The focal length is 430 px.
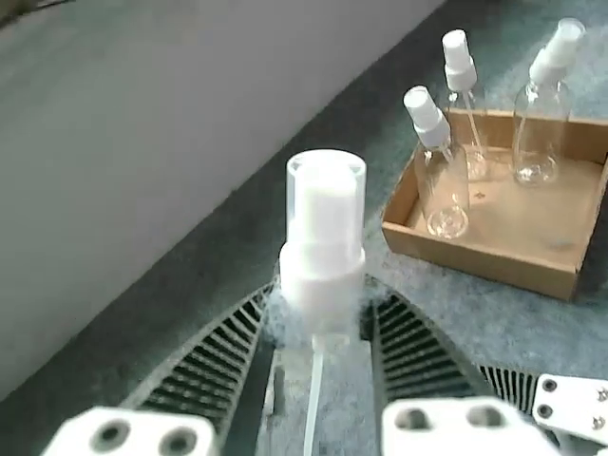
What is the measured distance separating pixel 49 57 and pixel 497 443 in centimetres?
41.5

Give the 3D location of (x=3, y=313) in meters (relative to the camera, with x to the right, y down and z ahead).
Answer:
(-0.298, 0.085, 0.424)

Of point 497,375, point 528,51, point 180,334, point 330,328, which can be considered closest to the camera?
point 330,328

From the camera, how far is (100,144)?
0.414 metres

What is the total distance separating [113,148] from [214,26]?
16.0cm

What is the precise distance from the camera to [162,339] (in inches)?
17.21

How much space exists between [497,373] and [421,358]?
116mm

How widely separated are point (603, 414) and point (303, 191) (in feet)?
0.466

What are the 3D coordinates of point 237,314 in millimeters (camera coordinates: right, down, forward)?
(-18, 24, 116)

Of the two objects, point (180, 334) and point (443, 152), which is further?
point (180, 334)

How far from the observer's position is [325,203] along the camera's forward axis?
0.101 m

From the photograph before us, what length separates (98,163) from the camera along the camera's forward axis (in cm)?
42.1

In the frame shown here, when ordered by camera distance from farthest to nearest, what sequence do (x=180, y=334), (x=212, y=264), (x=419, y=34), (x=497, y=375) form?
(x=419, y=34) → (x=212, y=264) → (x=180, y=334) → (x=497, y=375)

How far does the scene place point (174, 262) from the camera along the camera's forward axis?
498 mm

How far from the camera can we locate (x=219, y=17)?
1.432 ft

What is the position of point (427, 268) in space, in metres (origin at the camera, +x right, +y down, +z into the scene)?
(0.113, 0.037, 0.395)

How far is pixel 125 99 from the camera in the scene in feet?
1.348

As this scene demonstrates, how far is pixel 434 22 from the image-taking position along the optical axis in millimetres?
623

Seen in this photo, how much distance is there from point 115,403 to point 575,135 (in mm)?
495

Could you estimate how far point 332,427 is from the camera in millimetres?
335

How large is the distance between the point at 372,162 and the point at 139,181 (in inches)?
10.22

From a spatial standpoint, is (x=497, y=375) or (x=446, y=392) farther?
(x=497, y=375)
